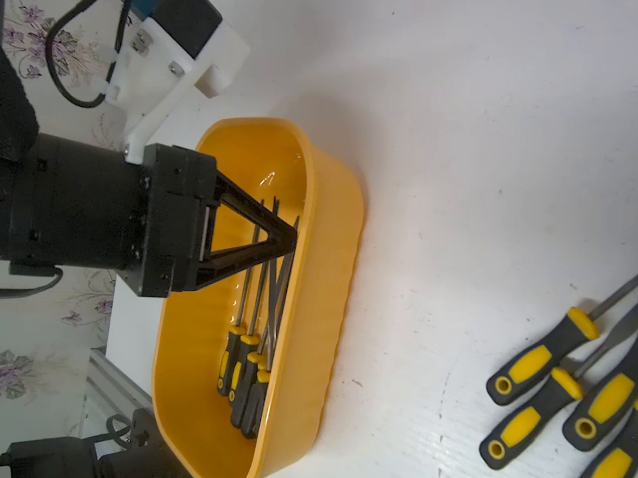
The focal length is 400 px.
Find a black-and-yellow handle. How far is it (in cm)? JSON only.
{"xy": [530, 367], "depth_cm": 19.9}
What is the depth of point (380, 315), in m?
0.276
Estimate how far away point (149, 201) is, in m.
0.182
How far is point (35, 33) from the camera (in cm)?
54.2
